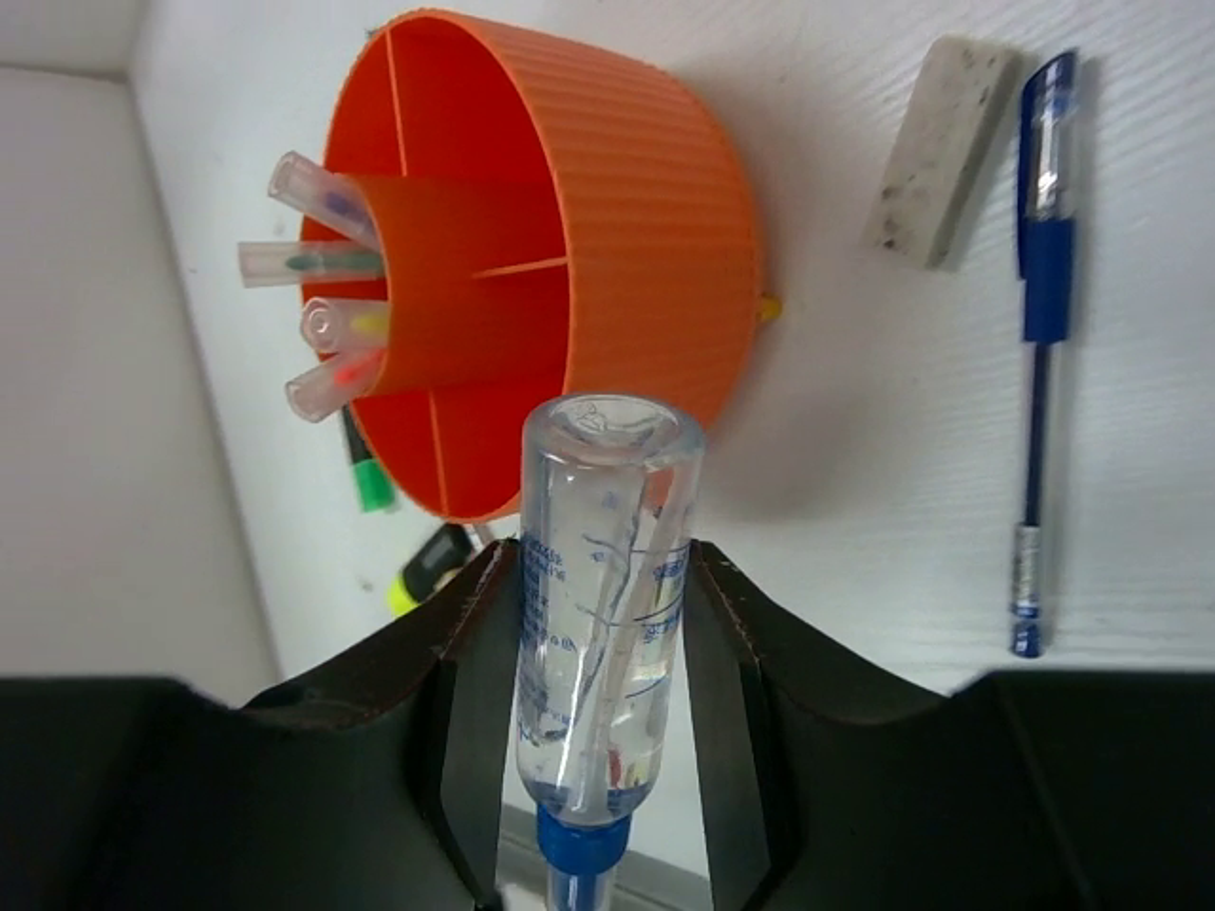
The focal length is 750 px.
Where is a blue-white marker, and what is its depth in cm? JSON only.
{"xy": [597, 608], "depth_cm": 13.0}
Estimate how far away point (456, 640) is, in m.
0.093
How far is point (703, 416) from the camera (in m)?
0.235
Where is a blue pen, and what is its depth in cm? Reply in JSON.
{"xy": [1035, 342], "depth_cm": 18.6}
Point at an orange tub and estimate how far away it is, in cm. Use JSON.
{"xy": [570, 247], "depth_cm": 17.0}
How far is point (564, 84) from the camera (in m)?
0.183
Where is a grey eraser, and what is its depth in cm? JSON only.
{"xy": [946, 148], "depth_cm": 18.7}
